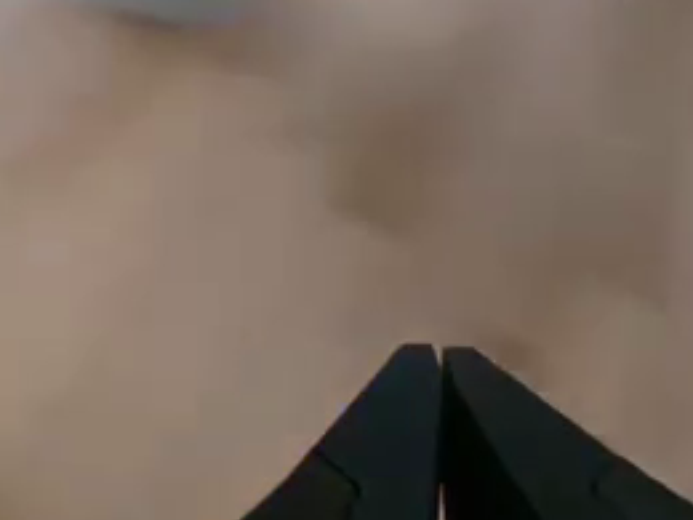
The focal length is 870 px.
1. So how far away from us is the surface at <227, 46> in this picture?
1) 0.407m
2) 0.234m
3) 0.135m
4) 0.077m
1
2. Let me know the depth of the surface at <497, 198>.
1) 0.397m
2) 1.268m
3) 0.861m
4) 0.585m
1
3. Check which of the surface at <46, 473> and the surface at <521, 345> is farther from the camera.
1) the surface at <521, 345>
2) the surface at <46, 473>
1
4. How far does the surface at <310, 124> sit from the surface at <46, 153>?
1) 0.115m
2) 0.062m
1
